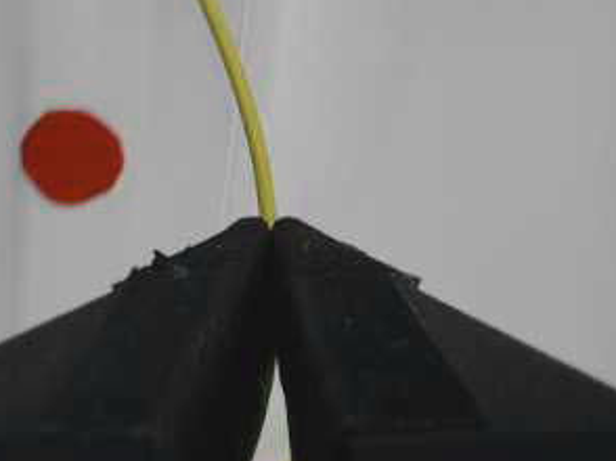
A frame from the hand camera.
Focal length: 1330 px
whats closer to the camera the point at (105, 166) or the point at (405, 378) point at (405, 378)
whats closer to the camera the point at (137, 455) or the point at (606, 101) point at (137, 455)
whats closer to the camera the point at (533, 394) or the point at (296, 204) point at (533, 394)
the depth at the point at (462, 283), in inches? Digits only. 10
